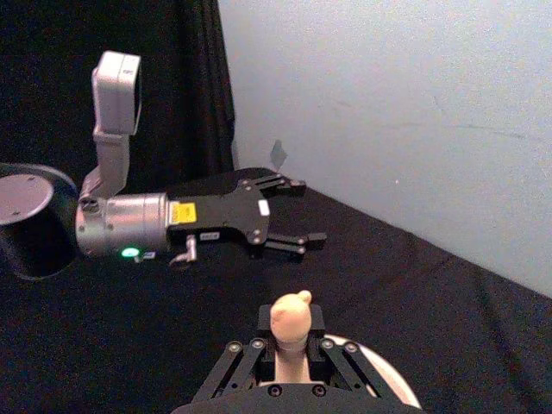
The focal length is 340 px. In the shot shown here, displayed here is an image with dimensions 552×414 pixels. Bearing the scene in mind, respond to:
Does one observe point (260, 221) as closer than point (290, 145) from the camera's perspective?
Yes

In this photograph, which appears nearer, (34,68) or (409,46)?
(409,46)

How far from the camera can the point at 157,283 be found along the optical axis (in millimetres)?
452

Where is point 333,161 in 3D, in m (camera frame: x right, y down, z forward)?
(0.114, -0.087, 0.651)

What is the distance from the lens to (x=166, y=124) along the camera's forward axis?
2.956 feet

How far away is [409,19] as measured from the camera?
1.468 ft

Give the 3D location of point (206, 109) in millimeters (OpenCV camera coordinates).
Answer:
(-175, -254, 884)

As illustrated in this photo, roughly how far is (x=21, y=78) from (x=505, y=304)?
961 millimetres

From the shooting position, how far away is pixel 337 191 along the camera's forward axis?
0.665 meters

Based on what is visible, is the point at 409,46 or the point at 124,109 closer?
the point at 124,109

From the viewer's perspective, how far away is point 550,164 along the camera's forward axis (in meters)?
0.362

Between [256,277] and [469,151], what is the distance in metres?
0.320

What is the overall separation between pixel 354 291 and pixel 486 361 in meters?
0.151

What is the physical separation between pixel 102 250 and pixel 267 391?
25.3 centimetres

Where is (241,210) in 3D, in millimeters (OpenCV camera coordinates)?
(-31, 3, 333)

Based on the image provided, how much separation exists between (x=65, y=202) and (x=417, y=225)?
0.470 m

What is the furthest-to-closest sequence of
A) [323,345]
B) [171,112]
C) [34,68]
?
[171,112]
[34,68]
[323,345]

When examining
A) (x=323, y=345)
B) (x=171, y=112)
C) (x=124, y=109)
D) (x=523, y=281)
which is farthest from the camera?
(x=171, y=112)

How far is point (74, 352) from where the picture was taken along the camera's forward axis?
13.65 inches

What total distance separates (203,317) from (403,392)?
0.239 meters

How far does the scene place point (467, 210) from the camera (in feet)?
1.486

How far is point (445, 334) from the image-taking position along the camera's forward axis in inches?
13.76

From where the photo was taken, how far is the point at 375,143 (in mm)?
552
